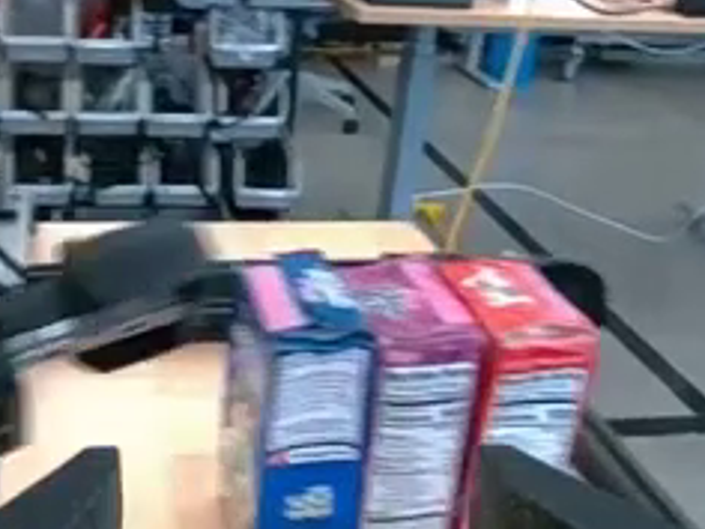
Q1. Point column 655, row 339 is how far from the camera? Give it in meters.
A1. approximately 2.58 m

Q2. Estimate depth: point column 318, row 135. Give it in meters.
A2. approximately 3.67 m

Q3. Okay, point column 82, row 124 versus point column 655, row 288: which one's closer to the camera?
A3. point column 82, row 124

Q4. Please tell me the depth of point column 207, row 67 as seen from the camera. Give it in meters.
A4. approximately 2.16 m

